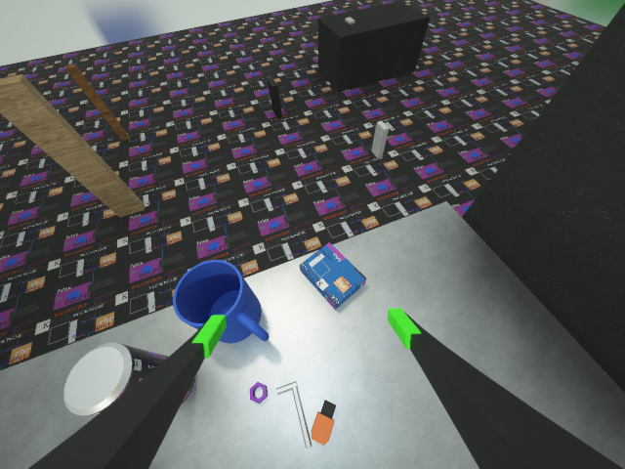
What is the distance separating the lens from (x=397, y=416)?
0.956 feet

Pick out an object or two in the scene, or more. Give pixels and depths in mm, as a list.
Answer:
- nut (253, 390): 303 mm
- can (108, 376): 206 mm
- box (332, 275): 365 mm
- hex key (299, 409): 294 mm
- plug (323, 423): 277 mm
- mug (218, 297): 371 mm

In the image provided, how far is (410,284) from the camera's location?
376mm

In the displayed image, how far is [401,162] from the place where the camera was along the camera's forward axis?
1.83 m

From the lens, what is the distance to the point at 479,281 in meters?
0.37

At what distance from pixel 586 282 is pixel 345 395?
41.5 cm

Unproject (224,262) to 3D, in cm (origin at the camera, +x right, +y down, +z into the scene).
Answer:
(-10.5, 3.3, 29.9)

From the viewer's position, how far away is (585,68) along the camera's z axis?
31.2 cm

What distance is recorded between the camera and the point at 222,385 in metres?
0.32

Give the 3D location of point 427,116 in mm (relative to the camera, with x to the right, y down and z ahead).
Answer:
(966, -991, 2117)

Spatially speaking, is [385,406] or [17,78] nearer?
[385,406]

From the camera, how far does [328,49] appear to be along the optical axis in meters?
2.26

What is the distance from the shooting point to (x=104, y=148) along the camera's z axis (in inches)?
81.74

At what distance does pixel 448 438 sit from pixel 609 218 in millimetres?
357

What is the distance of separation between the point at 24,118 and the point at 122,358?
5.009 feet

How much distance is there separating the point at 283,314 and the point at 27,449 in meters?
0.32

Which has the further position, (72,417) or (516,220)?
(516,220)

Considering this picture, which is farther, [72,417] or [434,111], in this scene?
[434,111]
